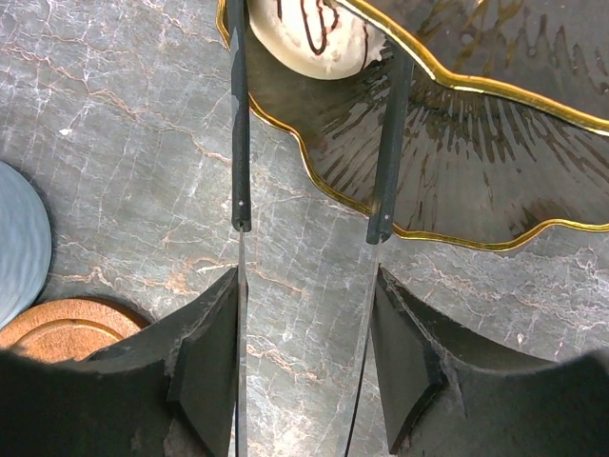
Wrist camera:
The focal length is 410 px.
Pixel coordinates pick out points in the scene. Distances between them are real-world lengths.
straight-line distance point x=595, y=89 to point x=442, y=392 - 6.6 cm
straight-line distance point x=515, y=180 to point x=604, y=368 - 16.8 cm
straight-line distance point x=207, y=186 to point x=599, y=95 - 18.1 cm
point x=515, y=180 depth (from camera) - 18.3 cm
